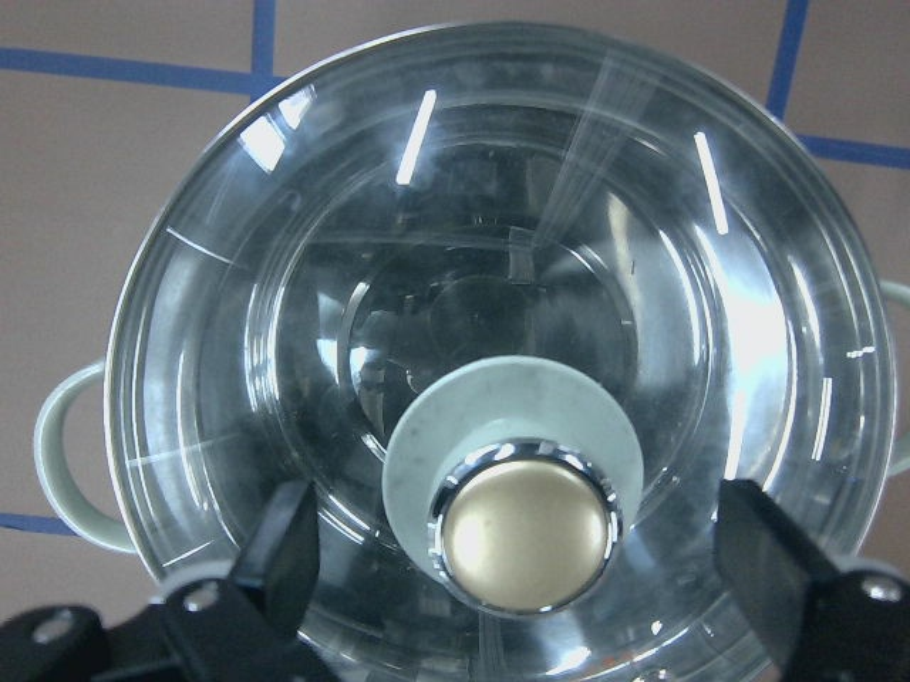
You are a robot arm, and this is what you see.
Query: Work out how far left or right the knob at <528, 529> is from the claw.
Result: The left/right gap between the gripper fingers and the knob at <528, 529> measures 0.1 inches to the right.
